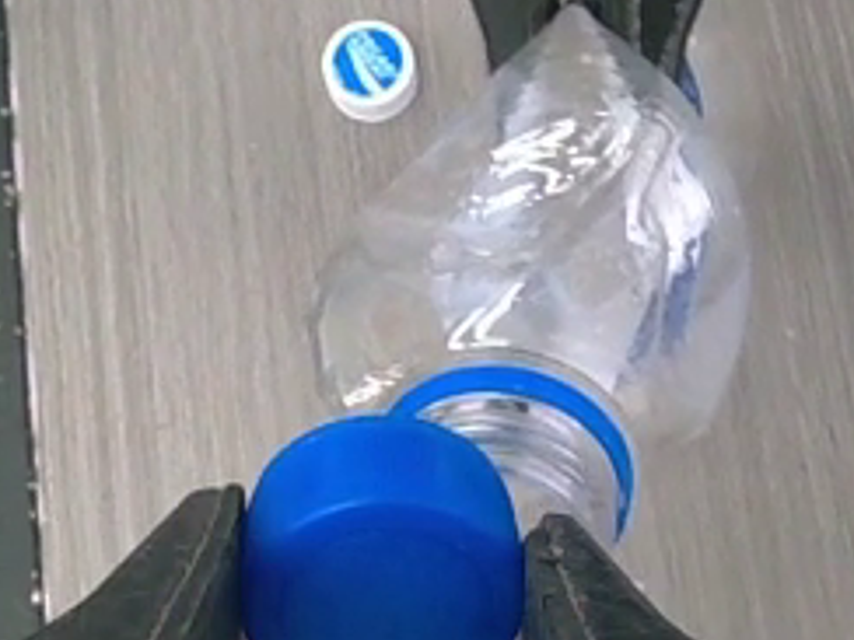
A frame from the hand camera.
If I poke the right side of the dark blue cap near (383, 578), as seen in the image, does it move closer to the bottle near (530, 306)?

no

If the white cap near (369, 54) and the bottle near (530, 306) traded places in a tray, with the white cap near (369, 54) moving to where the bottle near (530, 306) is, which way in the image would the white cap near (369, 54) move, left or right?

right

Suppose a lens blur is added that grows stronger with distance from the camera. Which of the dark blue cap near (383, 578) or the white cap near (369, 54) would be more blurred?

the white cap

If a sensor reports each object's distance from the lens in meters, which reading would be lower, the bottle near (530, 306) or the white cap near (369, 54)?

the bottle

